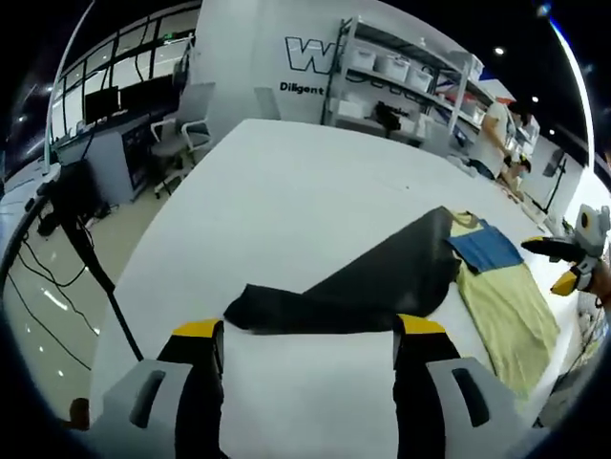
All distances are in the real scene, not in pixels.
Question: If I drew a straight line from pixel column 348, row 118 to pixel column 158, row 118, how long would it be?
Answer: In the real scene, pixel column 348, row 118 and pixel column 158, row 118 are separated by 189.8 cm, point to point.

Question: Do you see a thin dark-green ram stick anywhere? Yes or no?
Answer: no

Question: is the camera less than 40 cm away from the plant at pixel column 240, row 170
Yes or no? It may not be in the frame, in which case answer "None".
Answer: None

